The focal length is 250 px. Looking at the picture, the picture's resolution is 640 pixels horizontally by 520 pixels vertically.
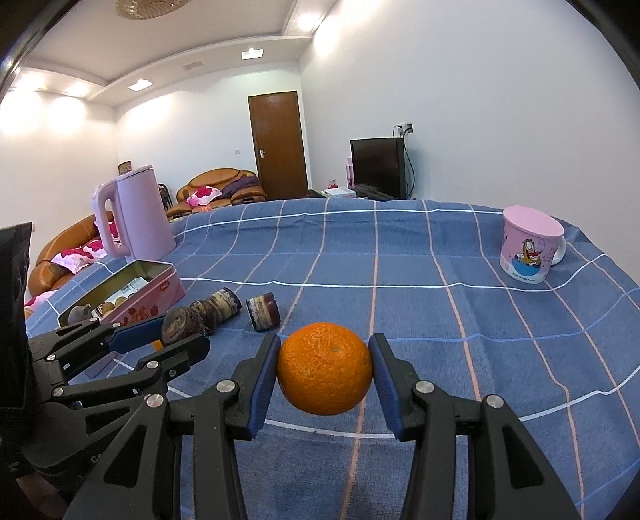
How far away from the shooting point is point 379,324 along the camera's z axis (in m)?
0.23

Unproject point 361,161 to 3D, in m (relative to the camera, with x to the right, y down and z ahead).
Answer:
(0.326, -0.965, 1.911)

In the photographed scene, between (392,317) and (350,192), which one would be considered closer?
(392,317)

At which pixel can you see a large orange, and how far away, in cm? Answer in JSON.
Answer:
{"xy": [325, 374], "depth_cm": 9.4}

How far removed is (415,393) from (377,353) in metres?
0.03

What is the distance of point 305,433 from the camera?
5.63 inches

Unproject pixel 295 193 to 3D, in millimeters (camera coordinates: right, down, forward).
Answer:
(-519, -1527, 4396)

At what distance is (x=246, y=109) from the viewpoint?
11.188 ft

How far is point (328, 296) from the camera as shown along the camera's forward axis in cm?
28.6

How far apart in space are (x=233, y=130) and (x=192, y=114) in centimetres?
84.0

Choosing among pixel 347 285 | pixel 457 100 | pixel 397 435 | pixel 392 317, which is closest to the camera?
pixel 397 435

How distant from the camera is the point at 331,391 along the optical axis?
92mm

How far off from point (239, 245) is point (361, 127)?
2149 mm

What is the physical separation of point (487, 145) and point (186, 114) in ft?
14.52

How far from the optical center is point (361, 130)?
6.746 ft

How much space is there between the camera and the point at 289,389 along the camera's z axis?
97 millimetres

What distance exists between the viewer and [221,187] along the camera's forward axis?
340.1 centimetres

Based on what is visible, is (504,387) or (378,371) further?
(504,387)
